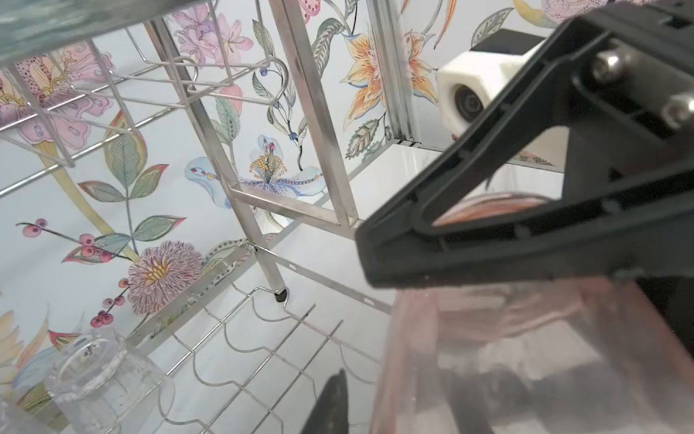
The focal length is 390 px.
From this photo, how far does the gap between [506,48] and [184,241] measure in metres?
0.489

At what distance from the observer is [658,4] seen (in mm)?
86

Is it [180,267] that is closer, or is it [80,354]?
[80,354]

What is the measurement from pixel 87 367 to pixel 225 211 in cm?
28.8

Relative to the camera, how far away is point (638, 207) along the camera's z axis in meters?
0.061

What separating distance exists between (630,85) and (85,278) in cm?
53.4

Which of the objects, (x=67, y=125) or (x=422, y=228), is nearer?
(x=422, y=228)

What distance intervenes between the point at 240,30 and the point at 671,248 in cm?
56.0

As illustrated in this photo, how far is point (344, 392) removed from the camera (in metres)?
0.095

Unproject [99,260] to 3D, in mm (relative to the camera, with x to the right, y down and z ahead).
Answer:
(-271, 42, 486)

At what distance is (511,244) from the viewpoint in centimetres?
7.1

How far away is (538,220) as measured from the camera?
71 millimetres

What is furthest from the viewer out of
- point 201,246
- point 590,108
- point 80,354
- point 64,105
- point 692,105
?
point 201,246

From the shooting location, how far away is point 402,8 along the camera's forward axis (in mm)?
644

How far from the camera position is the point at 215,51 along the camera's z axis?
515mm

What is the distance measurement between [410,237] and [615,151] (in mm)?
51

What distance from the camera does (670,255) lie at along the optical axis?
61 millimetres

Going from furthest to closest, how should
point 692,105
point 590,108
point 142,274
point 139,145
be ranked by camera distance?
point 142,274 > point 139,145 > point 590,108 > point 692,105

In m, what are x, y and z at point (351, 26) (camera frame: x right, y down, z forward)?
(0.008, -0.302, 0.645)

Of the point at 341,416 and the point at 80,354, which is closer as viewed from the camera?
the point at 341,416

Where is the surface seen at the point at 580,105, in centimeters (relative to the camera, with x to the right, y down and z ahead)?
(5.8, -2.6, 8.9)

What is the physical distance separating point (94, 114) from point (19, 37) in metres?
0.412

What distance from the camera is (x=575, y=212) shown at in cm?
6.8
